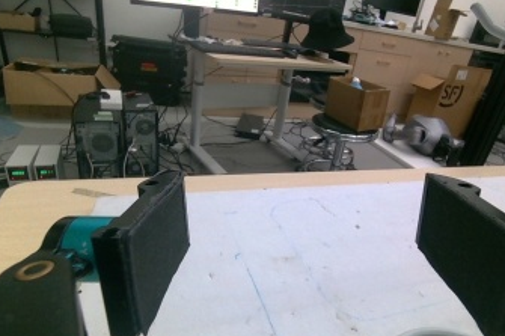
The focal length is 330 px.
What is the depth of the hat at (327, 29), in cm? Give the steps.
True span ≈ 19.5 cm
Opposite edges: (304, 37), (343, 24)
Apparent span = sqrt((343 - 304)^2 + (37 - 24)^2) = 41 px
Depth = focal length * true span / apparent span = 330 * 19.5 / 41 = 157.0 cm
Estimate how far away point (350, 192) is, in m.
0.453
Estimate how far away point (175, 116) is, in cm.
246.1
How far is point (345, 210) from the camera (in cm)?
40.6
